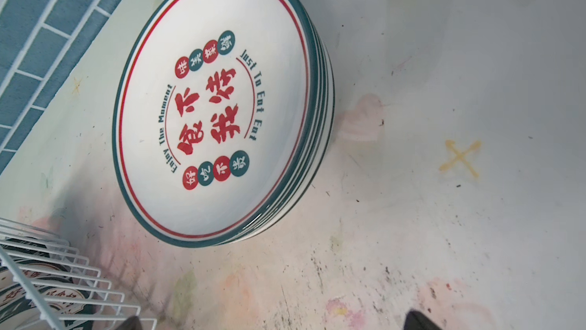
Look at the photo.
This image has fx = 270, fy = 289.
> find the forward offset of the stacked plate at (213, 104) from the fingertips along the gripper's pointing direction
15.8 cm
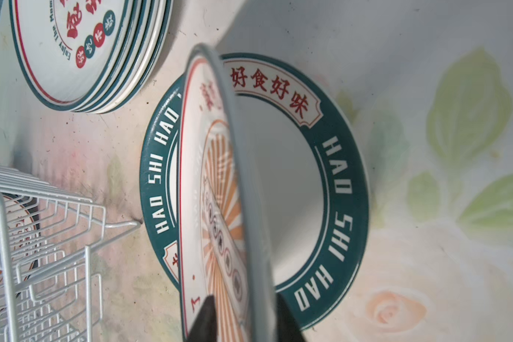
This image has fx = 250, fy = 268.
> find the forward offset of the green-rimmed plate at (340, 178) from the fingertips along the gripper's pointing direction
5.8 cm
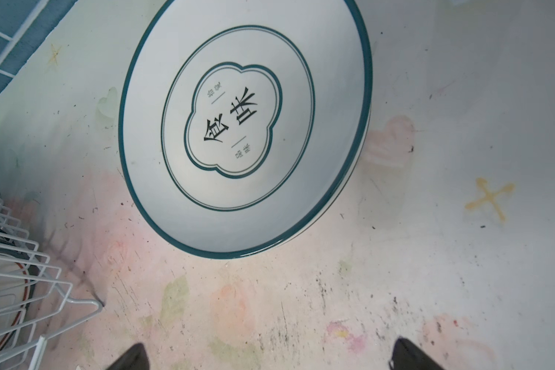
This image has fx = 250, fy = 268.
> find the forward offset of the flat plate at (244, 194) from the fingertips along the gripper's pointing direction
11.8 cm
